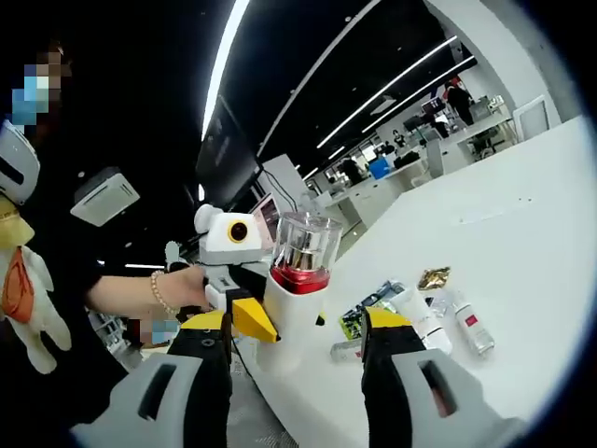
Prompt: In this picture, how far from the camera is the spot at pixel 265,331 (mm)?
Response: 130 mm

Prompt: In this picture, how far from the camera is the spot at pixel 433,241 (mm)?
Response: 432 mm

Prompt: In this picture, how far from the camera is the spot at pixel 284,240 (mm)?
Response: 130 mm

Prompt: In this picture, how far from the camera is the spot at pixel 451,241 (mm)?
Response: 367 mm

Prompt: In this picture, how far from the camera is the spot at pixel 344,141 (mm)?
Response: 5340 mm

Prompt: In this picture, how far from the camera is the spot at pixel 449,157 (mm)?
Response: 1585 mm

